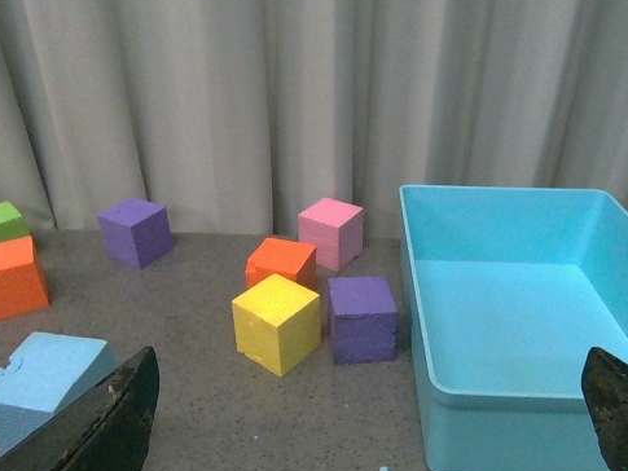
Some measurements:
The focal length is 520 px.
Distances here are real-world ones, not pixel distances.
Input: dist the spot at pixel 140,186 to the spot at pixel 532,338? Reply in plain English.
Output: The distance is about 516 mm.
Input: dist the spot at pixel 114,58 to the spot at pixel 1,343? Reply in plain English.
Output: The distance is about 340 mm.
Input: dist the spot at pixel 413,36 to the spot at pixel 60,8? Reply in plain English.
Output: The distance is about 395 mm.
Input: Please identify which of the spot at pixel 532,338 and the spot at pixel 413,36 is nearest the camera. Reply in plain English.
Output: Closer: the spot at pixel 532,338
